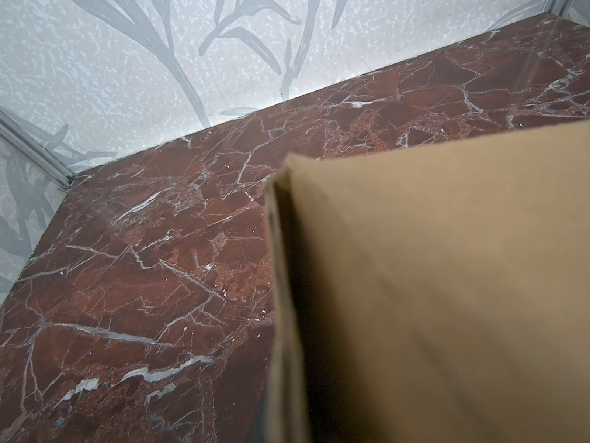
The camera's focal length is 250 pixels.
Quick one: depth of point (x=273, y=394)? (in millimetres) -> 70
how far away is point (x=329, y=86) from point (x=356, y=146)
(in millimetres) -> 212
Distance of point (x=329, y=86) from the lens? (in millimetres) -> 555
